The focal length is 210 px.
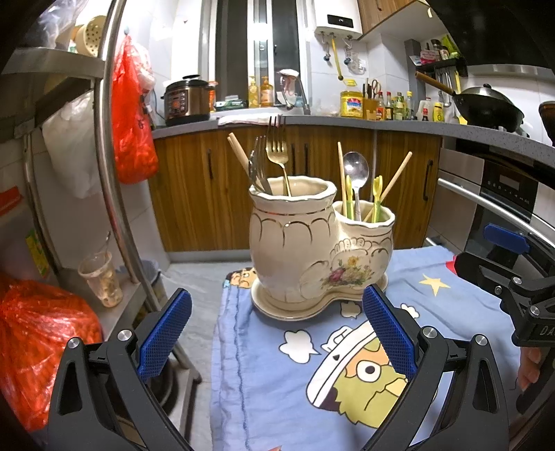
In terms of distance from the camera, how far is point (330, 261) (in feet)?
0.660

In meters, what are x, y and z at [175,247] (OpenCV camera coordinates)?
(-0.599, 0.107, 1.149)

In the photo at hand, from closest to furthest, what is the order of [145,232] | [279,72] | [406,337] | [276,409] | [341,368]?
[406,337]
[276,409]
[341,368]
[145,232]
[279,72]

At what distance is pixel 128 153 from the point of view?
2.038 ft

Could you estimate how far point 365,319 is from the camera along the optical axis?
9.08 inches

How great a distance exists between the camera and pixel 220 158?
3.128 ft

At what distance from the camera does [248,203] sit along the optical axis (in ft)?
3.494

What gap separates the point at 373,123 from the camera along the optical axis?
2.920 feet

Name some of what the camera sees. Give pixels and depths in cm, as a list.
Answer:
- blue cartoon cloth (264, 382): 16.4 cm
- pressure cooker (187, 101): 88.3 cm
- silver spoon (356, 173): 26.5 cm
- red plastic bag (134, 118): 59.8 cm
- cream utensil holder (312, 250): 18.7 cm
- silver fork (258, 167): 19.6 cm

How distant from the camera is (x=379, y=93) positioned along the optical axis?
1084mm

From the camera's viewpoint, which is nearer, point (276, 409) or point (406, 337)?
point (406, 337)

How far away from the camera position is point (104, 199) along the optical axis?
28.0cm

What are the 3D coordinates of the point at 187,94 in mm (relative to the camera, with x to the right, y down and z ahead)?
(-464, -692, 870)

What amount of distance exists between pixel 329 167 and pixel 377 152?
0.884ft

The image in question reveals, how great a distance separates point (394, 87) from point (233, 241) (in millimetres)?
1463

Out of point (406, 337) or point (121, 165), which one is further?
point (121, 165)

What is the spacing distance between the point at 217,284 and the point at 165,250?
0.403 metres

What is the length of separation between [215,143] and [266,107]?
0.682m
